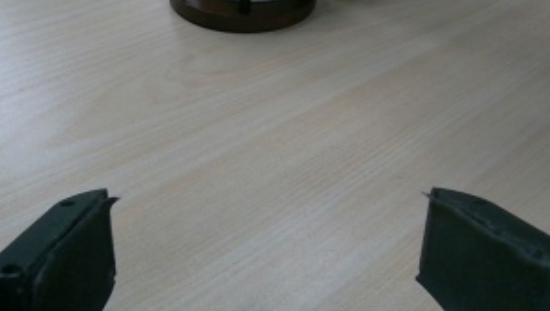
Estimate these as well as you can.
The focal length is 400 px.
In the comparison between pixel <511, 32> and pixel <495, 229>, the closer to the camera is pixel <495, 229>.
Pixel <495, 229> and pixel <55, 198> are 15 cm apart.
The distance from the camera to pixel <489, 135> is 22 cm.
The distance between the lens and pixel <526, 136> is 22 cm.
